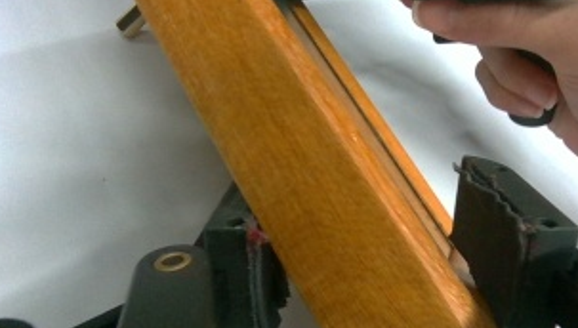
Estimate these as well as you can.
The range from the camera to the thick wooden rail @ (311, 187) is 8.2 cm.
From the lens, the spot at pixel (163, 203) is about 14.6 cm away.
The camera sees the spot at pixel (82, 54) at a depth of 16.6 cm.
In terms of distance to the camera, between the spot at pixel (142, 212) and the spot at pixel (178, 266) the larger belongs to the spot at pixel (142, 212).
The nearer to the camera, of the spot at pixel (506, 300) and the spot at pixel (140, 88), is the spot at pixel (506, 300).
